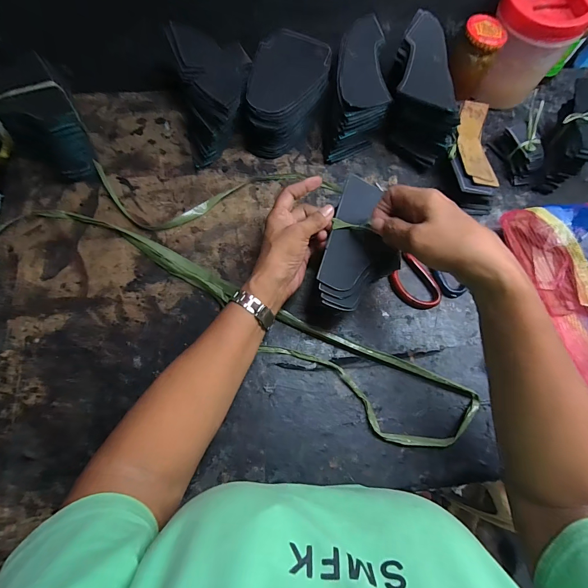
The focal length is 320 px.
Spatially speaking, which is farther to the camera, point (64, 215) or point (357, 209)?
point (64, 215)

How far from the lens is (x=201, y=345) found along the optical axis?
305 millimetres

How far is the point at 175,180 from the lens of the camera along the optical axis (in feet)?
1.551

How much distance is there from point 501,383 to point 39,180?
0.618 meters

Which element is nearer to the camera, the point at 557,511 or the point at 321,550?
the point at 321,550

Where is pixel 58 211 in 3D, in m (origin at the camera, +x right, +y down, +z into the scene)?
(-0.324, -0.114, 0.445)

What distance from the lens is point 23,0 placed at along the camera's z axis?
0.465 meters

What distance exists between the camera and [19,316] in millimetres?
395

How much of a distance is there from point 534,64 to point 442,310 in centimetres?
38.7

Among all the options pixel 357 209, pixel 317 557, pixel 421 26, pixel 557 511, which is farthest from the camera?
pixel 421 26

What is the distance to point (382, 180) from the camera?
49.1cm

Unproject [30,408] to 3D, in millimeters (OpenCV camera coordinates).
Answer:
(-293, 127, 359)

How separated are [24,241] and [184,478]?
372mm

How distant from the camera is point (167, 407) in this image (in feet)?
0.901

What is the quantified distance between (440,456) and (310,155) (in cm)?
44.1

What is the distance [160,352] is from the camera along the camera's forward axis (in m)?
0.384

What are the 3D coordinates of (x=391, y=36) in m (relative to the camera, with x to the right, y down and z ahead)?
(0.159, -0.417, 0.524)

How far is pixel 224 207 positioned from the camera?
460mm

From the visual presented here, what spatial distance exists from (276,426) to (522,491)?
23.5 cm

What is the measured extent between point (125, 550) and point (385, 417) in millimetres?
276

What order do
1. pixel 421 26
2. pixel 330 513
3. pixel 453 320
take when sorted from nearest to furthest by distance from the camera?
pixel 330 513 → pixel 453 320 → pixel 421 26

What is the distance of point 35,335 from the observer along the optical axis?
0.386 meters

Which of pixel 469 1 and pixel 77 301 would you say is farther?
pixel 469 1
